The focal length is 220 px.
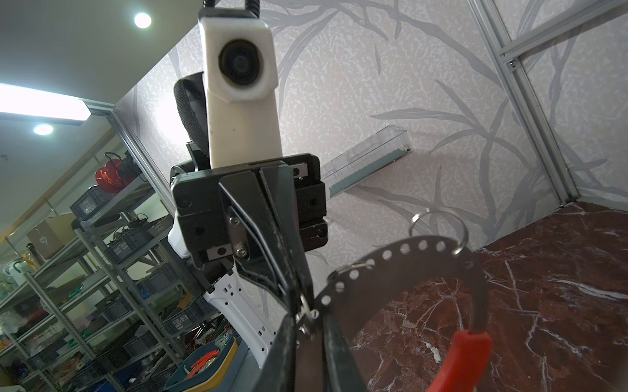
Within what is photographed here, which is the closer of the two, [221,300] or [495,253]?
[221,300]

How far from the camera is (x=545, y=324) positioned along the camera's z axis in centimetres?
37.4

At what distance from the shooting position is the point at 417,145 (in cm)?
64.2

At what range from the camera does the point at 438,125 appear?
2.047ft

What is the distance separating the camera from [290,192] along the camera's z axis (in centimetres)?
12.2

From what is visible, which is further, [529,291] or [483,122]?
[483,122]

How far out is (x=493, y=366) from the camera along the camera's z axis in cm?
36.6

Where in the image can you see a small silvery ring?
[306,317]

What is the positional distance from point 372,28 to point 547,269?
0.663 metres

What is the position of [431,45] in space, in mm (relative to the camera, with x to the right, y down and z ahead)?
(335, -378, 587)

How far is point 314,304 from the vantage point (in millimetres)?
89

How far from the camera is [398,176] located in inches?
26.26

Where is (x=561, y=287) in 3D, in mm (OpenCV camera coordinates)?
(472, 155, 408)

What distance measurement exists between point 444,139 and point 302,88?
0.433 metres

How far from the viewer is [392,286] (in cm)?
9.8

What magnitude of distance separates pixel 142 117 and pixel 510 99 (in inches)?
42.92

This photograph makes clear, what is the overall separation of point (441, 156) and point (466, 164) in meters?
0.074

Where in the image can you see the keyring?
(458, 250)

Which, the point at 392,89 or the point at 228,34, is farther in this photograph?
the point at 392,89
